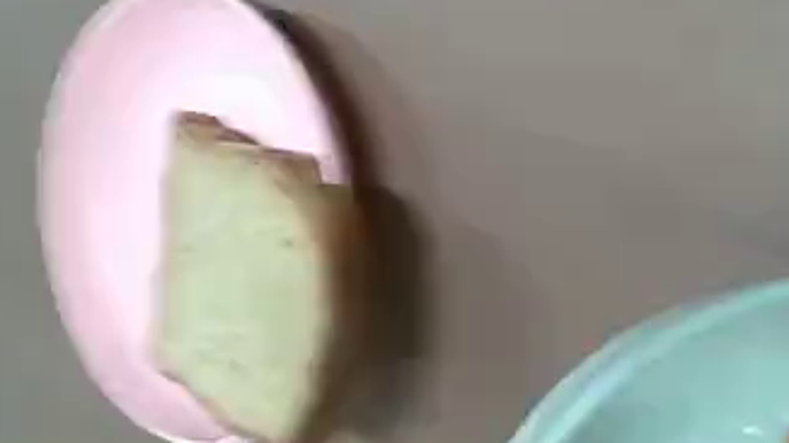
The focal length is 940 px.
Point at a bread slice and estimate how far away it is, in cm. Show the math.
Position in the image: (248, 274)
Edges: (241, 432), (258, 146)
Apparent span = sqrt((258 - 241)**2 + (432 - 146)**2) = 287 px
Actual span ~ 10.7 cm
Depth = focal length * actual span / apparent span = 940 * 10.7 / 287 = 35.0 cm
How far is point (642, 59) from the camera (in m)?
0.300
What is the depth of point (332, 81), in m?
0.376
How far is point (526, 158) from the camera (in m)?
0.329
